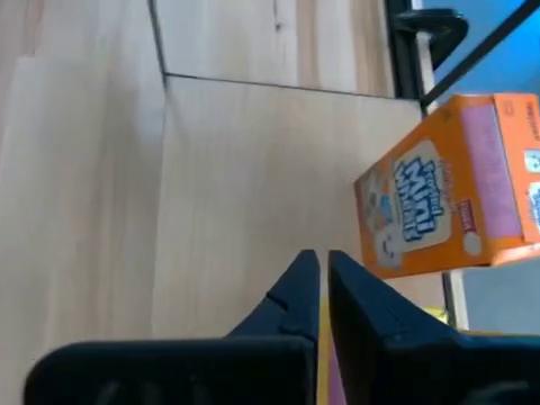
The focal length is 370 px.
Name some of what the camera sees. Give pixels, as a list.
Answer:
- yellow strip (323, 331)

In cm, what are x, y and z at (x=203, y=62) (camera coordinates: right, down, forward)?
(-5.6, -11.9, 31.3)

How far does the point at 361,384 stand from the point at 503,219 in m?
0.10

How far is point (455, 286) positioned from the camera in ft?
0.92

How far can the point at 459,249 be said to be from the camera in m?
0.15

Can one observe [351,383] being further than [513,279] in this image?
No

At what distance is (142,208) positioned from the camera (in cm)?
27.6

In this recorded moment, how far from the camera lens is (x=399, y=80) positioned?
13.24 inches

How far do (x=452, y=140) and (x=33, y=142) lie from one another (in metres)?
0.28

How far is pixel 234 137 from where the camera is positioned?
0.824ft

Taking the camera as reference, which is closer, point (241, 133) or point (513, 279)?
point (241, 133)

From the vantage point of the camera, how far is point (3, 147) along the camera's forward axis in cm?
27.0

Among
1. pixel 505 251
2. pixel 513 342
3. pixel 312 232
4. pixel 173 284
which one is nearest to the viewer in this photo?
pixel 513 342

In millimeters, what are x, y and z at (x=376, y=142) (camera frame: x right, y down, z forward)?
(80, -45, 269)

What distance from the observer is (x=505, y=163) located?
13.4cm

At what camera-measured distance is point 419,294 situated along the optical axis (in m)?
0.25

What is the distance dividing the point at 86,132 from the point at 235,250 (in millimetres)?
151

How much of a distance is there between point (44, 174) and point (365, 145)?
0.23m
